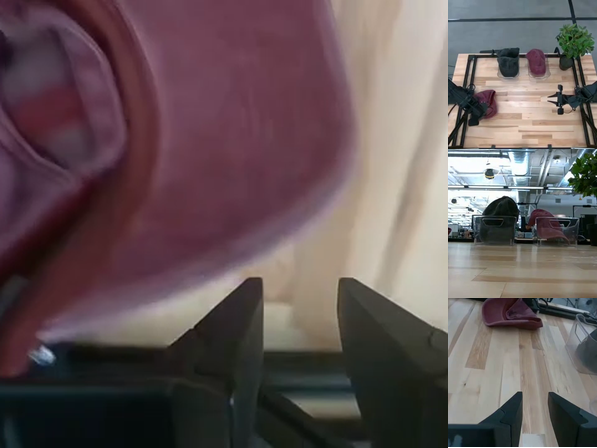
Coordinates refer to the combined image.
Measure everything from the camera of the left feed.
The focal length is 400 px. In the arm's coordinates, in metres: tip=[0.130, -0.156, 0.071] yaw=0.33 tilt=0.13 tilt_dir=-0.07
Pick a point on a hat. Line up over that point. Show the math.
Hat: at (114, 162)
Where the gripper would land: (272, 214)
Gap right in the picture ≈ -0.061 m
Gap up in the picture ≈ 0.023 m
Picture right, in the arm's axes = (cos(yaw), sin(yaw)) = (cos(0.33), sin(0.33)) = (0.946, 0.324)
Picture up, in the arm's axes = (-sin(yaw), cos(yaw)) = (-0.324, 0.946)
Move = gap right × picture right + gap up × picture up = -0.061 × (0.946, 0.324) + 0.023 × (-0.324, 0.946) = (-0.065, 0.002) m
New position = tip + move = (0.130, -0.156) + (-0.065, 0.002) = (0.065, -0.154) m
Distance to move = √((-0.065)² + 0.002²) = 0.065 m
Lined up to begin with (within 0.02 m)? 0.065 ≥ 0.02, so no
